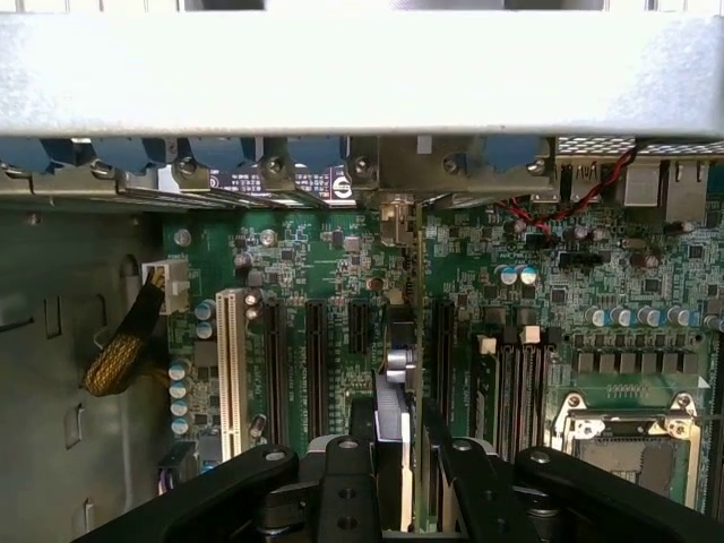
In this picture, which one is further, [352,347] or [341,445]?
[352,347]

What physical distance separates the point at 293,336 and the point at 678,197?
0.18 meters

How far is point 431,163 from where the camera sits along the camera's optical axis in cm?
10.3

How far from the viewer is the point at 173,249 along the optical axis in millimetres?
215

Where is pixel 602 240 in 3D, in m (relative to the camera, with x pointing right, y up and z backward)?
(0.116, 0.017, -0.213)

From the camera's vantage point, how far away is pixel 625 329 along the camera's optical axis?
0.716 feet

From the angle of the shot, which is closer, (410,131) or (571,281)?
(410,131)

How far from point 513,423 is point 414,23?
0.21 meters

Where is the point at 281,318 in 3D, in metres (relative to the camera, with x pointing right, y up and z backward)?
(-0.038, -0.020, -0.214)

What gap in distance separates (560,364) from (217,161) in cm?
19.4

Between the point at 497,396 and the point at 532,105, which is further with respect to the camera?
the point at 497,396

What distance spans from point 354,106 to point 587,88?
3.2cm

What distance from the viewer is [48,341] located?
0.489 feet

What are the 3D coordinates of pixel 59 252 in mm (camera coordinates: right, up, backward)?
(-105, 8, -154)

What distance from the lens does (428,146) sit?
102 millimetres

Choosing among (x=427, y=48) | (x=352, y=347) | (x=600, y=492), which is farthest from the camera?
(x=352, y=347)

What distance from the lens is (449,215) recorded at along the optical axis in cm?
21.3

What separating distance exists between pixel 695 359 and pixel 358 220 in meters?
0.18

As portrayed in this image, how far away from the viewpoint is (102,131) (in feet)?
0.20

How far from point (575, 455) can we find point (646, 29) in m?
0.22

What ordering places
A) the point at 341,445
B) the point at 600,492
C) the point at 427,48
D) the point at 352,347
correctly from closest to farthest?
the point at 427,48 → the point at 600,492 → the point at 341,445 → the point at 352,347

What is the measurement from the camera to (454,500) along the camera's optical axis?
86 millimetres

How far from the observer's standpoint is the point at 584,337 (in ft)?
0.72
